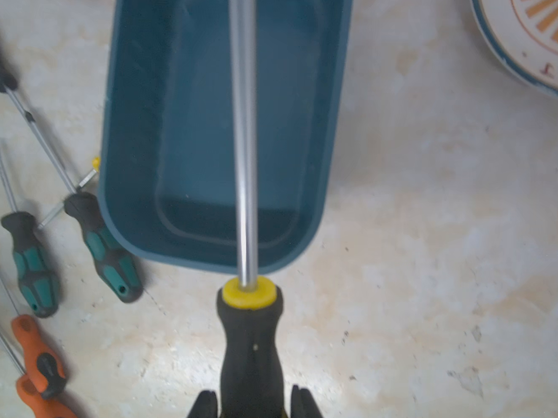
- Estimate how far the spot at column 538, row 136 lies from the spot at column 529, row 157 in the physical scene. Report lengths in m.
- 0.016 m.
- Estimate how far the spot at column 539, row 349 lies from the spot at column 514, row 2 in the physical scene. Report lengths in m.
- 0.250 m.
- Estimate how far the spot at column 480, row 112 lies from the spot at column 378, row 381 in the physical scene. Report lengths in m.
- 0.224 m.
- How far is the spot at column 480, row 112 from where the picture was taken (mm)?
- 251 mm.
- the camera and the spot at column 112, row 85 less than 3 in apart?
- No.
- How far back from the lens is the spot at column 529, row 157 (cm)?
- 24.7 cm.
